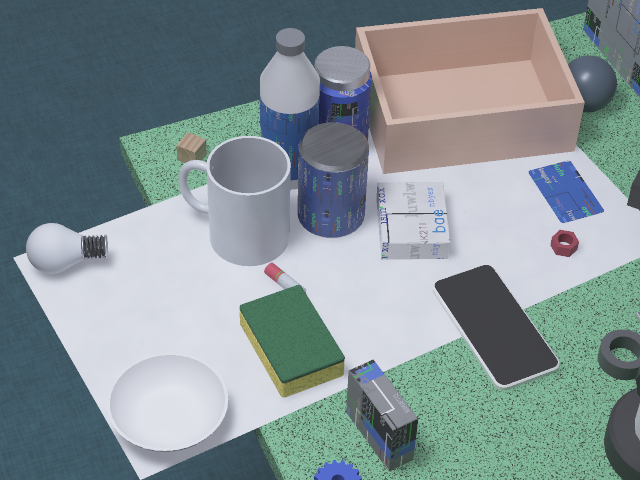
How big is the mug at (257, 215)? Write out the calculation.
True span ≈ 13.6 cm
Opposite edges: (218, 145), (279, 255)
Apparent span = √((279 − 218)² + (255 − 145)²) = 126 px
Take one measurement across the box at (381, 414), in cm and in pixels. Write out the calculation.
True span ≈ 10.5 cm
Opposite edges: (349, 370), (413, 458)
Apparent span = √((413 − 349)² + (458 − 370)²) = 109 px
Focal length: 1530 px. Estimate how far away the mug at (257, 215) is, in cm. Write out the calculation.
Depth = focal length × true span ÷ apparent span = 1530 × 13.6 ÷ 126 = 165.1 cm
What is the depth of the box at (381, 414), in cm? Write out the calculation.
Depth = focal length × true span ÷ apparent span = 1530 × 10.5 ÷ 109 = 147.4 cm
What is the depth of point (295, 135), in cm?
164.4
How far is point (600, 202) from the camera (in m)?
1.703
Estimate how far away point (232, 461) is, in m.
2.368
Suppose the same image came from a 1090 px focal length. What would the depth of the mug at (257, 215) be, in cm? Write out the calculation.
Depth = focal length × true span ÷ apparent span = 1090 × 13.6 ÷ 126 = 117.7 cm
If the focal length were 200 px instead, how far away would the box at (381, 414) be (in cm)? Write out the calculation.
Depth = focal length × true span ÷ apparent span = 200 × 10.5 ÷ 109 = 19.3 cm
